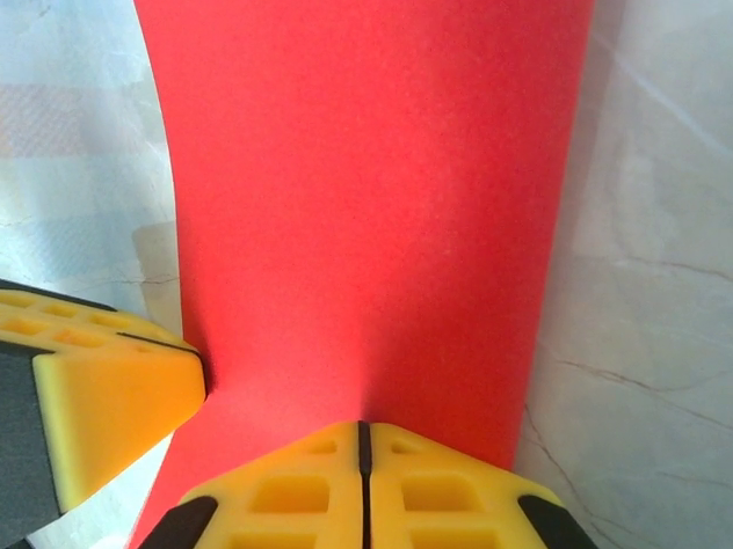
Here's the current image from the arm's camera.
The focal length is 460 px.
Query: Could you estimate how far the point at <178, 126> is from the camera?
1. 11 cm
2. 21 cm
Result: 1
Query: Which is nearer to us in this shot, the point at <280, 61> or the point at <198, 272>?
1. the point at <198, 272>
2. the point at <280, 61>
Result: 2
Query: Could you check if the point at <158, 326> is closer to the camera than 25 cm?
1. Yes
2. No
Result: 1
